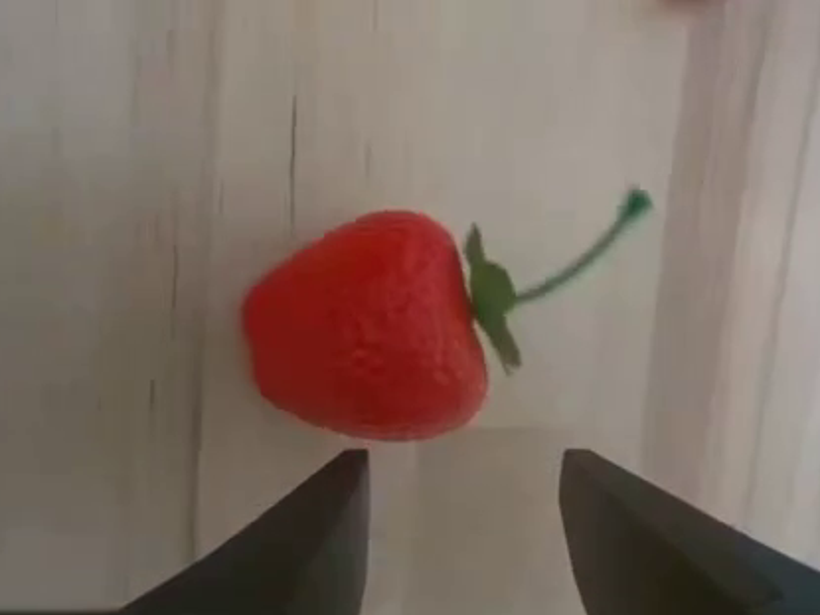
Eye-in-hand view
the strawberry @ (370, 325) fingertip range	0.031 meters
